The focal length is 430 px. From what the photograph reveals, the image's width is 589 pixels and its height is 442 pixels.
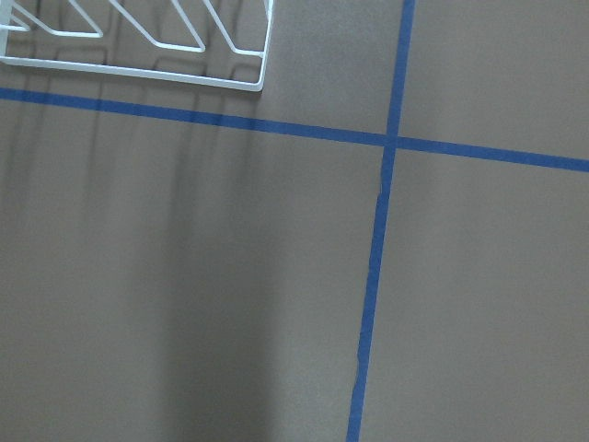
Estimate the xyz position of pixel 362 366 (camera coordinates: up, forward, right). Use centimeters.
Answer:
(-11.9, 34.7, 5.4)

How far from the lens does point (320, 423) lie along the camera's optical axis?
1.133 ft

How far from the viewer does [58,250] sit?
14.03 inches

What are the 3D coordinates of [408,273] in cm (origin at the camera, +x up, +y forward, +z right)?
(-4.4, 34.9, 9.2)

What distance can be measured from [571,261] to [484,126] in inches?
5.16

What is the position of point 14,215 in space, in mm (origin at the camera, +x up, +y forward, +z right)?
(4, 359, -238)

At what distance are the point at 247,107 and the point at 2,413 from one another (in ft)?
1.07

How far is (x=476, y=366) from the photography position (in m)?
0.34

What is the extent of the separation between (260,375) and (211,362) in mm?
42

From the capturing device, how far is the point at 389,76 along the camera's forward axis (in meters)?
0.36

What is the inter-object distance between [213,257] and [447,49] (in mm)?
261

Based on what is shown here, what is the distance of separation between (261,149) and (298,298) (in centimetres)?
12.8

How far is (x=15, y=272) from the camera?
0.36m

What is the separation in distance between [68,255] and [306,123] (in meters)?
0.23

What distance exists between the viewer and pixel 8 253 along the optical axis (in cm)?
35.7

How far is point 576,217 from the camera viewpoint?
1.139 feet

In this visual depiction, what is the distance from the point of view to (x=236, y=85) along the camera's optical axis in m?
0.35

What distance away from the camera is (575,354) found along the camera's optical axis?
0.34 m

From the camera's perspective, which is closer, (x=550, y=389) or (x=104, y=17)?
(x=550, y=389)
